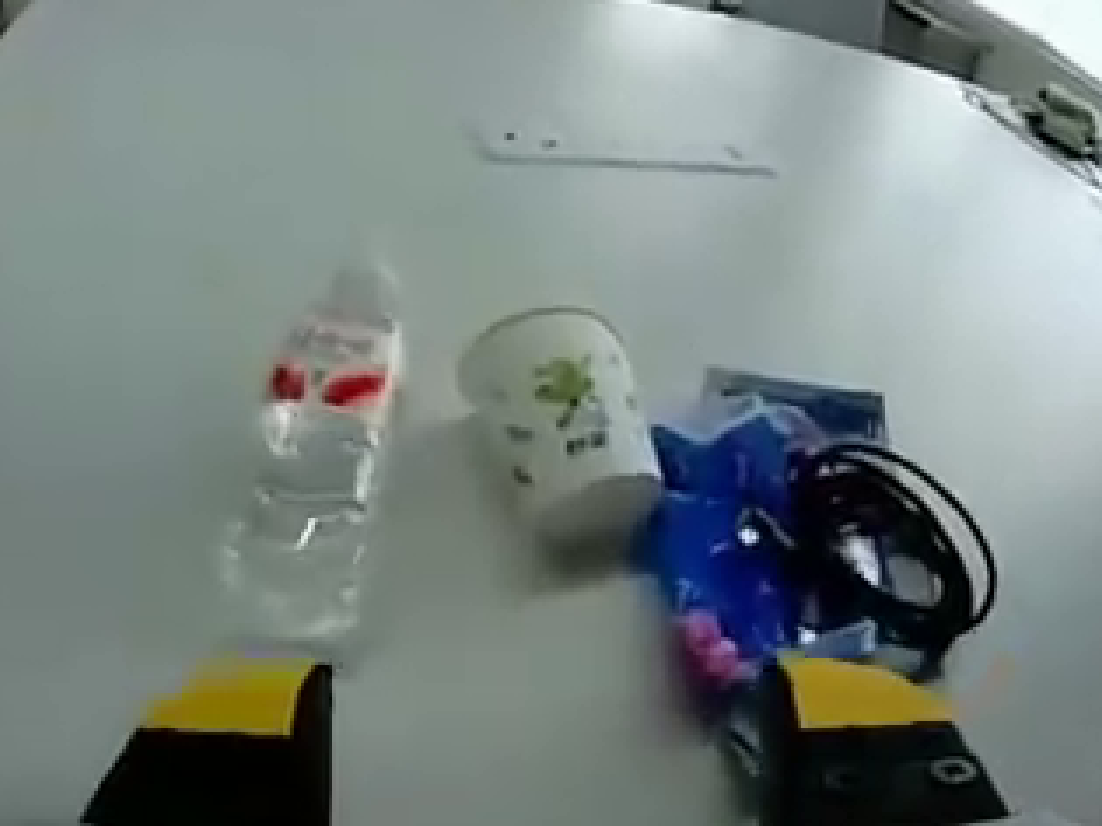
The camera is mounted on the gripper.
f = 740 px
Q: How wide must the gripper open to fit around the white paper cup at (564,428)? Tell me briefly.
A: Looks like 6.1 cm.
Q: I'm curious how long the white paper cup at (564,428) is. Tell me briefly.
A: About 9.7 cm, I think.
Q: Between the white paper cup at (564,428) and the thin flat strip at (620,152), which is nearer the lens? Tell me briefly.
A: the white paper cup
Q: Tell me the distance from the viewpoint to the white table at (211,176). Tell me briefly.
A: Somewhere near 43.6 cm.
